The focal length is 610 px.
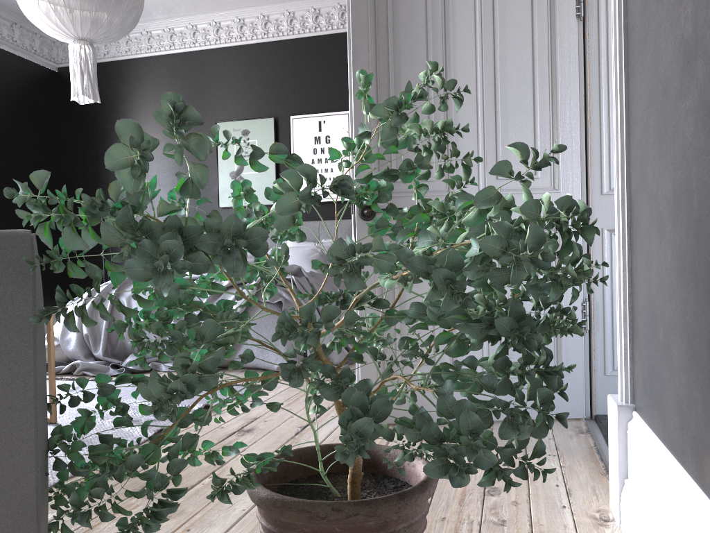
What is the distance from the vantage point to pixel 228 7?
7435mm

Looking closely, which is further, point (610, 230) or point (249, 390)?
point (610, 230)

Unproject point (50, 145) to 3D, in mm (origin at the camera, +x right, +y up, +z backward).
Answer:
(-4018, 1762, -8125)

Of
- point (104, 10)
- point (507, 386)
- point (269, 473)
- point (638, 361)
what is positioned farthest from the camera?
point (104, 10)

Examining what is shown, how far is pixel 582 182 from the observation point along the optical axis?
2.88 meters

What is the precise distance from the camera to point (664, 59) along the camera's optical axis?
1.30 m

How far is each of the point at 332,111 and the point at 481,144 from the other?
4.72m

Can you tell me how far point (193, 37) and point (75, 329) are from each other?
307 inches

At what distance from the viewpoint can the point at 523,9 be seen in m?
2.85

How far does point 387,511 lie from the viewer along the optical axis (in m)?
1.05

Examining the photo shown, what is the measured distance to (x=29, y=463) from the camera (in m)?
0.84

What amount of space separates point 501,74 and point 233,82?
18.0 feet

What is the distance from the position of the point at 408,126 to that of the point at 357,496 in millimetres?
699

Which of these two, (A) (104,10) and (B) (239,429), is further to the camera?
(A) (104,10)

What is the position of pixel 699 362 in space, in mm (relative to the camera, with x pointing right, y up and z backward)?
(614, -149, -1095)

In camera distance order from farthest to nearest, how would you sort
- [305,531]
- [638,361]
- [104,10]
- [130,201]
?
1. [104,10]
2. [638,361]
3. [305,531]
4. [130,201]

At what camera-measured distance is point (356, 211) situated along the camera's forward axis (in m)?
2.84

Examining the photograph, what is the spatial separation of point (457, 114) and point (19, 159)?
666 cm

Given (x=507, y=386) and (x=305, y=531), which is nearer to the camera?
(x=507, y=386)

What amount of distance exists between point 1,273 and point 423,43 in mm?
2447

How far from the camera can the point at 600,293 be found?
2.88m

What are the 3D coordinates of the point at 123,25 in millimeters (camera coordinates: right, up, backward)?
(-1492, 1634, -3967)

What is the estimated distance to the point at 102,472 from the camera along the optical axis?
1.00 m
